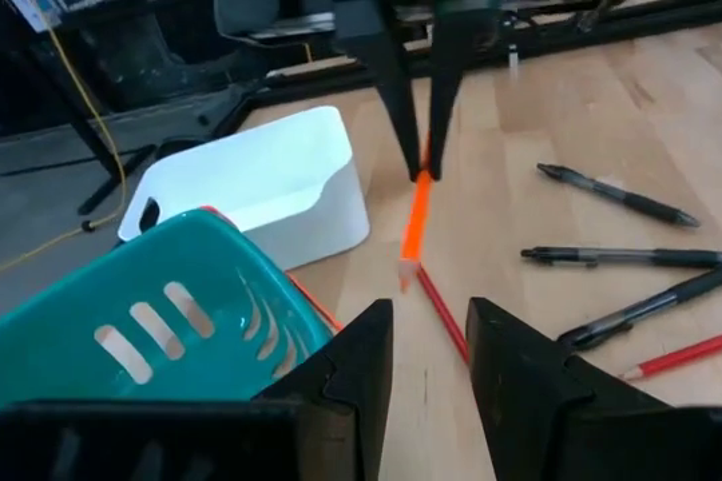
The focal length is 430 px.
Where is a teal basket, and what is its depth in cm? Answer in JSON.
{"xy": [179, 322], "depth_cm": 33.9}
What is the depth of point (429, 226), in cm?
38.6
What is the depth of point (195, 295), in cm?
33.9
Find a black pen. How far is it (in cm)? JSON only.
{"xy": [634, 201], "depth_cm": 33.9}
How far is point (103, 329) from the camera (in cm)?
30.6
